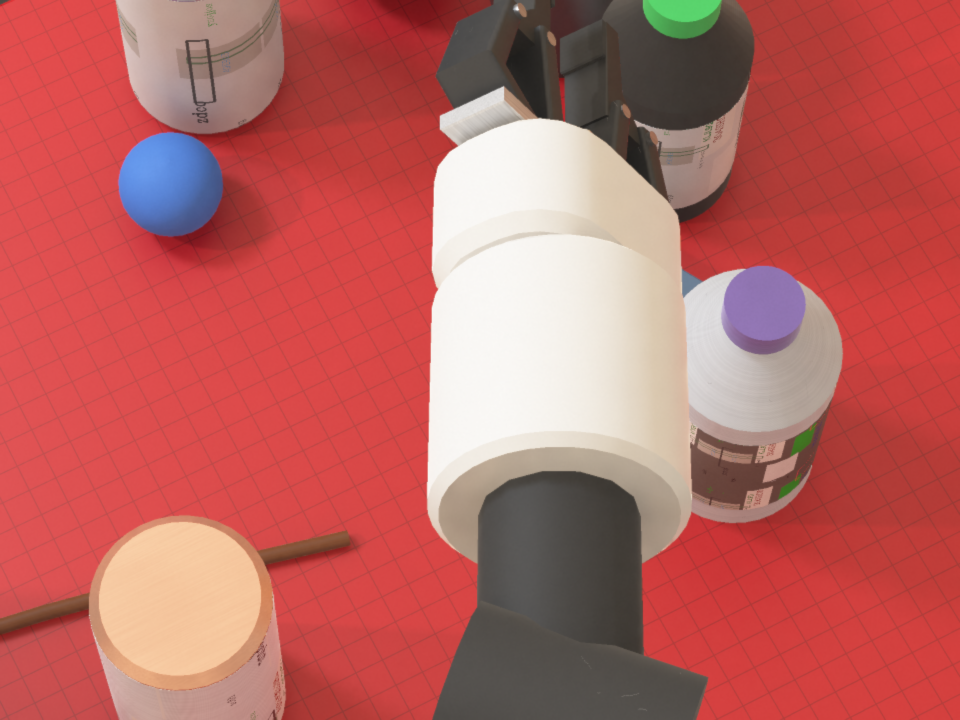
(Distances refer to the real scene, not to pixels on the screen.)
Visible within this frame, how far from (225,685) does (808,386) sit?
0.801ft

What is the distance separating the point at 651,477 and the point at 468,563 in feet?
1.460

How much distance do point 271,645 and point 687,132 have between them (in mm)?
268

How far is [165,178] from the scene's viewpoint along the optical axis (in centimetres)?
132.0

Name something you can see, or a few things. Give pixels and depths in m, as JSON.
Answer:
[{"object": "ball", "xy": [170, 184], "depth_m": 1.320}, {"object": "bottle", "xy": [756, 390], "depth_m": 1.210}]

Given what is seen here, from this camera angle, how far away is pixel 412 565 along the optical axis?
1301mm

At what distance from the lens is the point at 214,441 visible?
1.320 metres

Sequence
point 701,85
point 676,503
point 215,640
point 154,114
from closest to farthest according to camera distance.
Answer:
1. point 676,503
2. point 215,640
3. point 701,85
4. point 154,114

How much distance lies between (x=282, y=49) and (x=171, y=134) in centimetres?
6.6

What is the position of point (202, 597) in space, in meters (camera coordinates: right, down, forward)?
(-0.099, 0.085, 1.166)

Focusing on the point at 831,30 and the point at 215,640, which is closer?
the point at 215,640

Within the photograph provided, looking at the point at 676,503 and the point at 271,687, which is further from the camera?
the point at 271,687

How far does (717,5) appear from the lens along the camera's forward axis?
1.237 meters

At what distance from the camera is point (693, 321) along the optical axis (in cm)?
122.3

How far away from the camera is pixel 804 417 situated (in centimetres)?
122.1

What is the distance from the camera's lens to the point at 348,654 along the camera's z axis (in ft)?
4.219

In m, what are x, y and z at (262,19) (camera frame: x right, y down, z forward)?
(-0.087, -0.137, 1.309)

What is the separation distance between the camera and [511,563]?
84.8 cm
